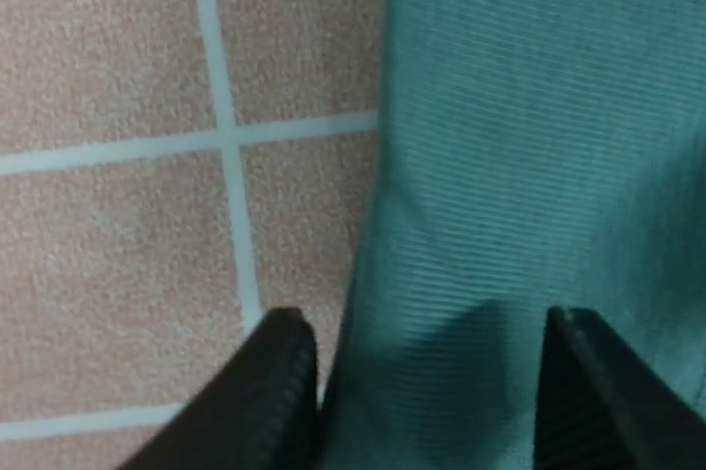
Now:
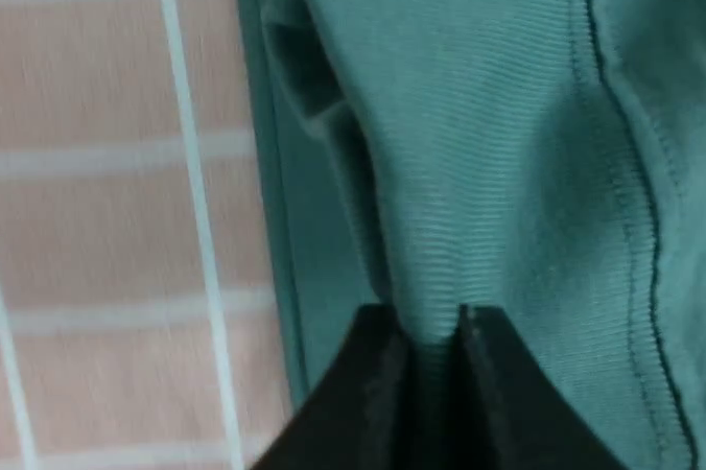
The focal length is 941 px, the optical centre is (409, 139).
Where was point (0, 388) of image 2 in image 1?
out of view
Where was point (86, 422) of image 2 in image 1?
out of view
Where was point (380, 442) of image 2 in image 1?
on the gripper
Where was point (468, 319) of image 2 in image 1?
on the gripper
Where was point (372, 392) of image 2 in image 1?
on the gripper
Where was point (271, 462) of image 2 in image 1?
on the gripper
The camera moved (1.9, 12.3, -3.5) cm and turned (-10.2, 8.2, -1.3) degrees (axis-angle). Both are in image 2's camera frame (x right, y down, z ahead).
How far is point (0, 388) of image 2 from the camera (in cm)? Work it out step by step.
In image 1: out of view, so can't triangulate
Depth ≈ 21.3 cm
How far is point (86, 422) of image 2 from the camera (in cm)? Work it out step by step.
In image 1: out of view, so can't triangulate
Depth ≈ 21.7 cm
